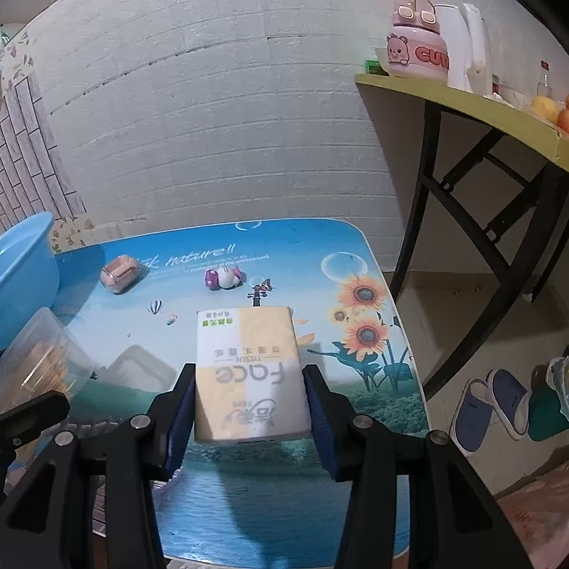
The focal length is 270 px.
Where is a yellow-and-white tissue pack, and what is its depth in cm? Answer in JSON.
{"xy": [249, 372], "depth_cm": 10.9}
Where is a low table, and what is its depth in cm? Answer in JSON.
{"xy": [336, 272], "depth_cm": 25.9}
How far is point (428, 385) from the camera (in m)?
0.528
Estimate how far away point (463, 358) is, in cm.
40.0
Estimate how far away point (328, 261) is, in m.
0.272
